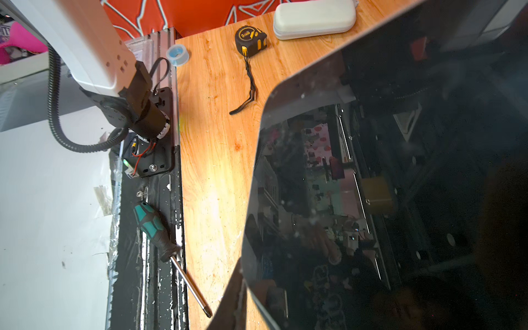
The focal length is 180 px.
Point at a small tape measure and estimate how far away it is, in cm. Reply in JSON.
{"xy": [250, 38], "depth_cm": 42.0}
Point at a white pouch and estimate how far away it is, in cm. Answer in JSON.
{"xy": [316, 17], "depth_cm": 40.7}
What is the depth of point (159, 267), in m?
0.30
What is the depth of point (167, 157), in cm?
36.9
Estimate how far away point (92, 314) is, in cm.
29.1
